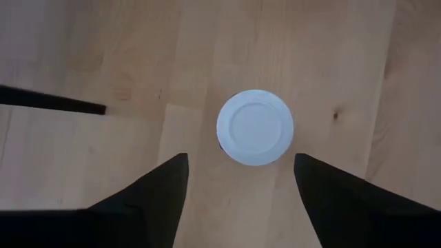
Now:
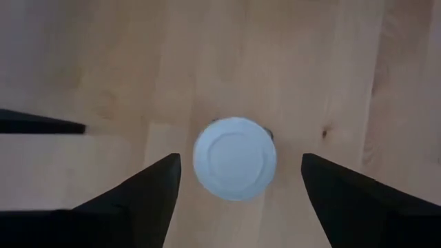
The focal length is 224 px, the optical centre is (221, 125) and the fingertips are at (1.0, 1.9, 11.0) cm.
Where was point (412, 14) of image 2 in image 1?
out of view
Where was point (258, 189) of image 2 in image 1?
[274, 156]
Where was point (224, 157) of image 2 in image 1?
[246, 125]
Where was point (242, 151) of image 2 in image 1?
[262, 120]
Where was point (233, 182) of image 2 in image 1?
[252, 147]
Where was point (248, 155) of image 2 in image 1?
[268, 124]
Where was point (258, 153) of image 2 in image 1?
[277, 122]
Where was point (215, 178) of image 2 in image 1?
[236, 144]
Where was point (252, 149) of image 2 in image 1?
[272, 118]
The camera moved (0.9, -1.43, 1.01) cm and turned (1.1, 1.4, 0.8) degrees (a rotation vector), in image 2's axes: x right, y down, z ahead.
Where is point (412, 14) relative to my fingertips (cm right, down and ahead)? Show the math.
Same point in image 1: out of view, so can't triangulate
Depth by eye ~ 21.3 cm
Right of the camera ~ 18.4 cm
Down from the camera ~ -10.7 cm
Offset = (right, down, depth) - fingertips = (18.4, -10.7, 21.3) - (1.0, 1.9, 11.0) = (17.4, -12.6, 10.3) cm
Is that point where the fingertips would close? no
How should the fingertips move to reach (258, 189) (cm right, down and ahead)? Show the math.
Same point in image 1: (274, 156)
Lens distortion: small
With the camera's turn undone = (274, 156) rotated by (-1.1, -1.4, -0.8) degrees = (269, 160)
Shift in y = 160 - 189 = -29 px
Pixels from centre = 160 - 125 = 35 px
Depth = (focal length * move down - pixels from centre * move ahead) / shift = (224 * (-1.43) - 35 * 1.01) / (-29) = (-320.32 - 35.35) / (-29) = -355.67 / (-29) = 12.3 cm
Right of the camera = (x - centre x) * depth / focal length = (258 - 221) * 12.3 / 224 = 2.0 cm
Down from the camera = (y - centre y) * depth / focal length = (189 - 125) * 12.3 / 224 = 3.5 cm
Offset = (right, down, depth) - fingertips = (2.0, 3.5, 12.3) - (1.0, 1.9, 11.0) = (1.0, 1.6, 1.3) cm
Is that point where the fingertips would close? no
